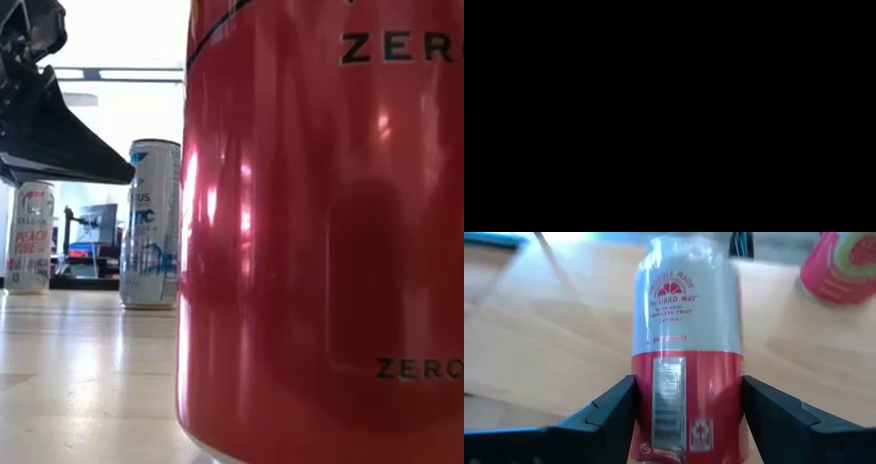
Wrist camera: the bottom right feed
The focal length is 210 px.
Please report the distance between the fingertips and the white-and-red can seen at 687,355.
Approx. 0.03 m
